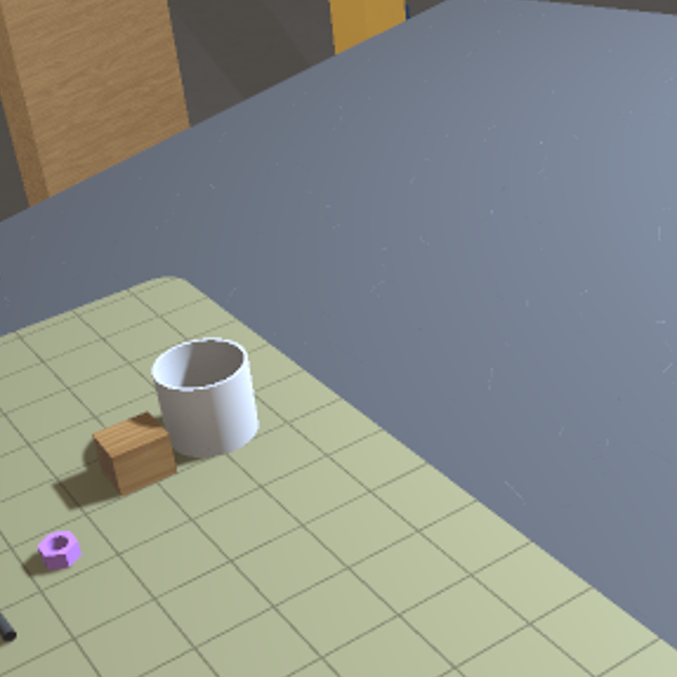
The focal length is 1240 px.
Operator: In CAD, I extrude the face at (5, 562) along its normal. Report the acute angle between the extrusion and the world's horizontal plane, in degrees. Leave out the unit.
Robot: 90
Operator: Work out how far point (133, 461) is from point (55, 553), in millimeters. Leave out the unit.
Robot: 49
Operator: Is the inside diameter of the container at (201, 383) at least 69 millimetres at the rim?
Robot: No.
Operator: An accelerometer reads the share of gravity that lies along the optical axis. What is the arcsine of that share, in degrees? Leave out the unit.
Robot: 30
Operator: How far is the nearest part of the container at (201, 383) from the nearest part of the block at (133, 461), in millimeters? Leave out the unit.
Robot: 5
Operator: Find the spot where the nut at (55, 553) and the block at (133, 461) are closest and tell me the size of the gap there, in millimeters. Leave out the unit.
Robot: 30
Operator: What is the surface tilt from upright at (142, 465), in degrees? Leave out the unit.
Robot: 0
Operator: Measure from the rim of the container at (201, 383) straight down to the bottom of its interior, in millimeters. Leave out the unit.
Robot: 27
